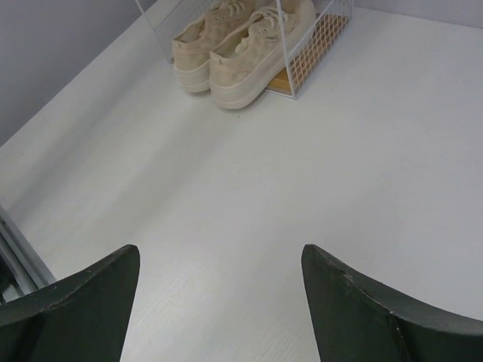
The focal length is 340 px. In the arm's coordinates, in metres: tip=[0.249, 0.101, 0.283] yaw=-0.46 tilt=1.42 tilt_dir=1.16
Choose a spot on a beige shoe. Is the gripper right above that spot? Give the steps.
Beige shoe: at (246, 61)
Where the gripper would land: (291, 347)
Offset right in the image: about -0.020 m
Offset up in the image: about 0.404 m
Image right, in the arm's axes = (cos(yaw), sin(yaw)) = (cos(-0.46), sin(-0.46)) = (0.896, -0.444)
Image up, in the arm's axes = (-sin(yaw), cos(yaw)) = (0.444, 0.896)
Move = offset right * image right + offset up * image up = -0.020 * (0.896, -0.444) + 0.404 * (0.444, 0.896) = (0.161, 0.371) m
New position = tip + move = (0.249, 0.101) + (0.161, 0.371) = (0.410, 0.472) m
Distance to move = sqrt(0.161^2 + 0.371^2) = 0.404 m
Lined up (within 0.02 m)? 0.404 >= 0.02, so no
